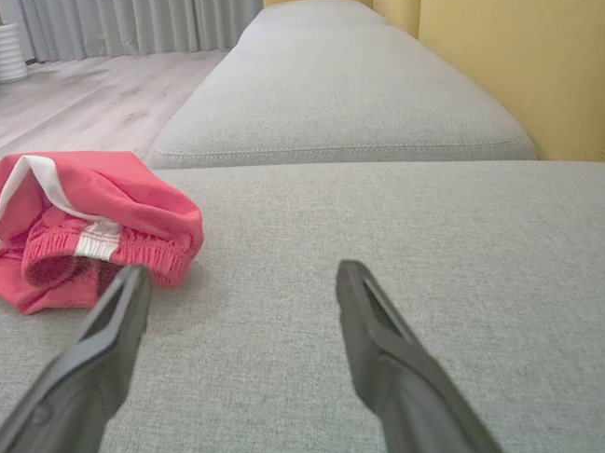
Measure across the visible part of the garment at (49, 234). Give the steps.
Physical size ~ 8.8 cm
Endpoints: (40, 152), (57, 306)
Apparent size = sqrt((57 - 40)**2 + (306 - 152)**2) = 155 px
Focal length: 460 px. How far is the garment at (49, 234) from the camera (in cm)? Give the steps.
Distance = focal length * physical size / apparent size = 460 * 8.8 / 155 = 26.1 cm
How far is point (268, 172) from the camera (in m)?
0.448
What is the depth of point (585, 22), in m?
0.534
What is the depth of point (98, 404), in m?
0.078
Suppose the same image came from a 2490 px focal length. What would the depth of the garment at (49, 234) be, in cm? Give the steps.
Distance = focal length * physical size / apparent size = 2490 * 8.8 / 155 = 141.4 cm
